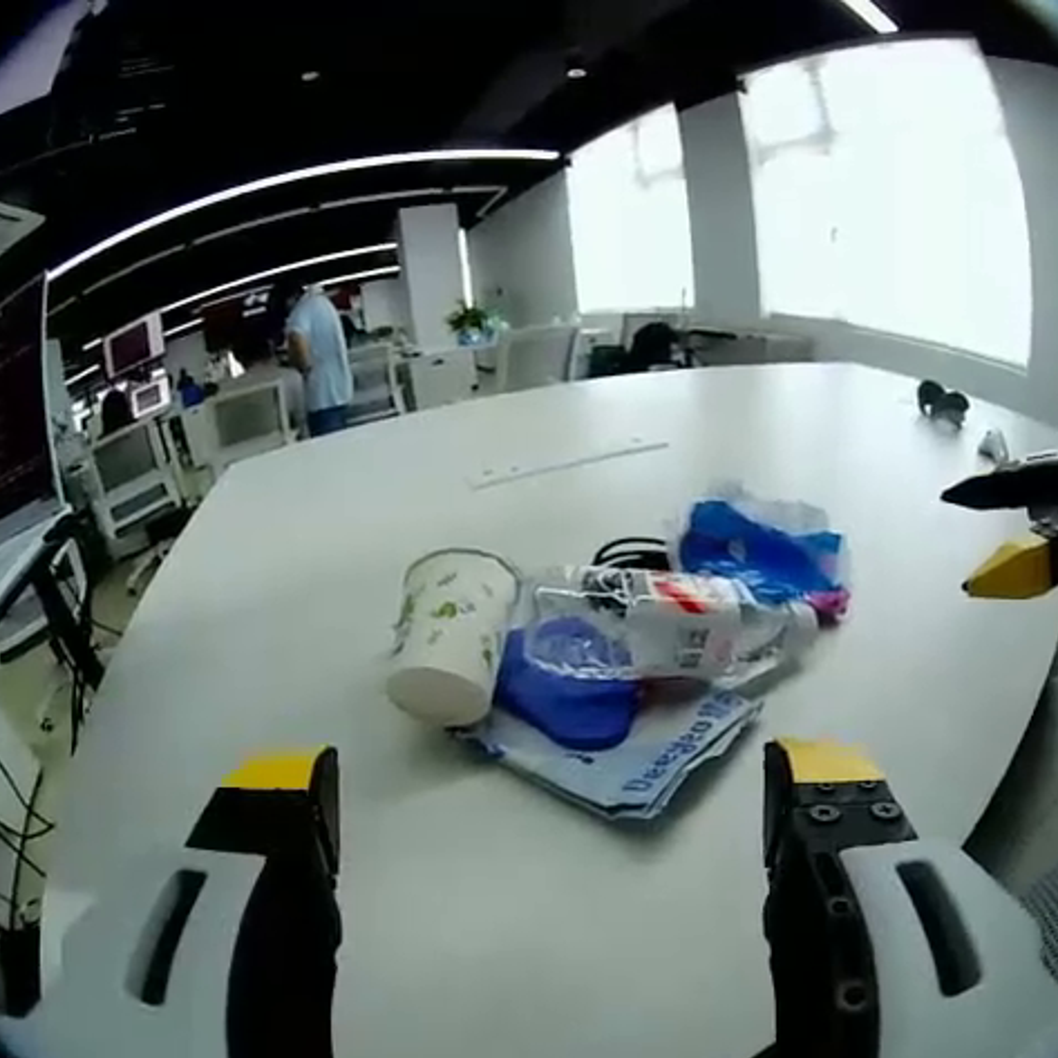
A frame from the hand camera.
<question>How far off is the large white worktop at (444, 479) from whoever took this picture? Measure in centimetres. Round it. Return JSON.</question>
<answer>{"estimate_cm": 62}</answer>
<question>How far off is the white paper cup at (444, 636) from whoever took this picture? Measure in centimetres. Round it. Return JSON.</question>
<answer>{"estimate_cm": 23}</answer>
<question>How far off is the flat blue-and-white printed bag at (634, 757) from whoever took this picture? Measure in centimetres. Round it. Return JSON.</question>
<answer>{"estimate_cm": 22}</answer>
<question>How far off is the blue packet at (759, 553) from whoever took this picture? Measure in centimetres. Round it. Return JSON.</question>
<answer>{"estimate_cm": 32}</answer>
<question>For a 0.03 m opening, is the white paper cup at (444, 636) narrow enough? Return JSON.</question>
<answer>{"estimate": false}</answer>
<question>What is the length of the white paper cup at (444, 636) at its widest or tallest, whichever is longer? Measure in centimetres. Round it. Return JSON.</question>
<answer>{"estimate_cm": 10}</answer>
